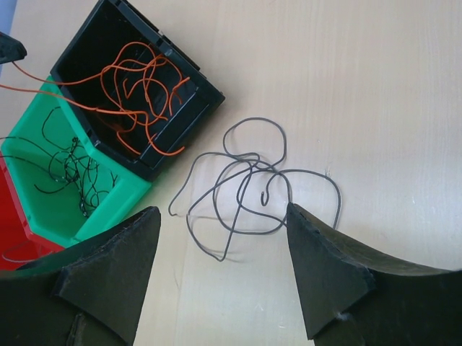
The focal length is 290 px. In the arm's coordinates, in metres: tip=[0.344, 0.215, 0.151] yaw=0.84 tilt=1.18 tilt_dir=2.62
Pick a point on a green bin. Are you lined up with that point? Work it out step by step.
Green bin: at (43, 191)
Where the gripper would land if it went straight down: (291, 227)
Gap right in the picture: about -0.281 m
Gap up in the picture: about 0.050 m
Picture right, in the arm's axes = (cos(yaw), sin(yaw)) = (cos(0.84), sin(0.84)) = (0.667, 0.745)
Picture up, in the arm's axes = (-sin(yaw), cos(yaw)) = (-0.745, 0.667)
Move = gap right * picture right + gap up * picture up = -0.281 * (0.667, 0.745) + 0.050 * (-0.745, 0.667) = (-0.225, -0.176) m
Target = tip + move = (0.344, 0.215) + (-0.225, -0.176) = (0.119, 0.039) m
Length of the move = sqrt((-0.225)^2 + (-0.176)^2) = 0.286 m
Lined up (within 0.02 m)? 0.286 >= 0.02, so no
